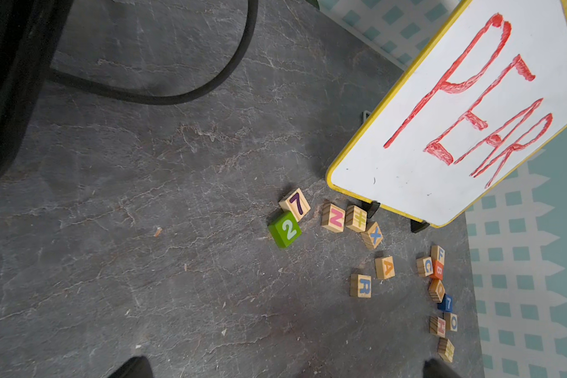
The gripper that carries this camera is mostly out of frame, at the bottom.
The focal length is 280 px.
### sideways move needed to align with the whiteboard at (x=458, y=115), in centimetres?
About 21.7 centimeters to the right.

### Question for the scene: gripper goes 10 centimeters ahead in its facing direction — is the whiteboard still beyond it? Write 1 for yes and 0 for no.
1

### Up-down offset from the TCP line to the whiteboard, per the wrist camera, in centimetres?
It's 3.4 centimeters up.

